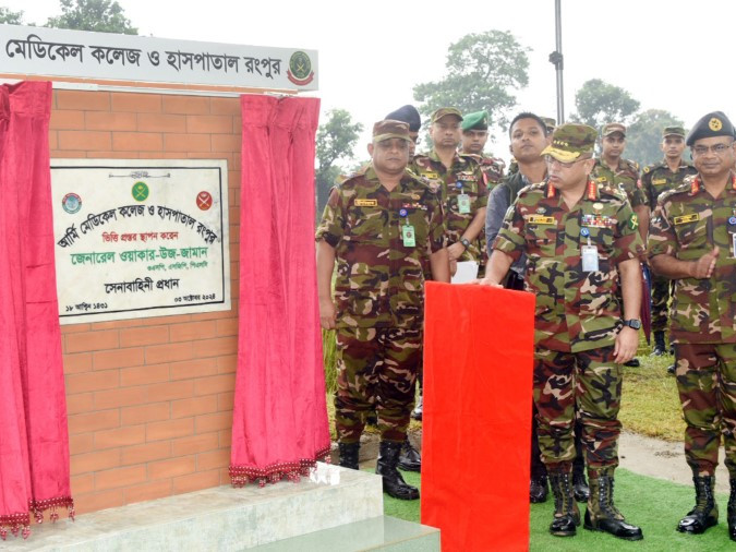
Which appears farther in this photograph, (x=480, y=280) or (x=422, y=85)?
(x=422, y=85)

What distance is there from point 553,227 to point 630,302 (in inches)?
21.7

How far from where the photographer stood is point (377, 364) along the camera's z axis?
19.6 ft

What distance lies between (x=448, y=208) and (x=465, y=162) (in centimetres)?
42

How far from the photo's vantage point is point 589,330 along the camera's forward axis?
520 cm

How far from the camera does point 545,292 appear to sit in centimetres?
531

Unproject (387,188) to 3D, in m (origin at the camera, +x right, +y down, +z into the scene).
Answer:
(0.11, -0.51, 5.91)

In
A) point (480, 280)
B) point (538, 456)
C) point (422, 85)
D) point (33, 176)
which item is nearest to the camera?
point (33, 176)

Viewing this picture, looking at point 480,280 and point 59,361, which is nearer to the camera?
point 59,361

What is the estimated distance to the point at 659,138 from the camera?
245ft

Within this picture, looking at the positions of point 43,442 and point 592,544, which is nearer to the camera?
point 43,442

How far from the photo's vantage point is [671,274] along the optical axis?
18.0ft

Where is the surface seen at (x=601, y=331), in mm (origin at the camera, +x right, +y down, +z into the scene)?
(1185, 280, 5205)

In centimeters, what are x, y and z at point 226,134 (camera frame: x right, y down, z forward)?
(-61, -61, 441)

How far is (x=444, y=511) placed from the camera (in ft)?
15.9

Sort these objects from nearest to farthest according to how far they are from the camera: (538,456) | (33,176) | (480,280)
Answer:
(33,176)
(480,280)
(538,456)

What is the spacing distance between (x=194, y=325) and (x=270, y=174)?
0.73 meters

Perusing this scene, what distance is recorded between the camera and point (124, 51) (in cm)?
403

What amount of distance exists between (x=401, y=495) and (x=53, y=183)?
292 cm

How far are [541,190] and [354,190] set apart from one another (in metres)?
1.11

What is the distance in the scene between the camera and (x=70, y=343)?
3.97m

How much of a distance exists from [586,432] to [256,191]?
86.4 inches

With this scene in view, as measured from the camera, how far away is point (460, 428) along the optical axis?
471 cm
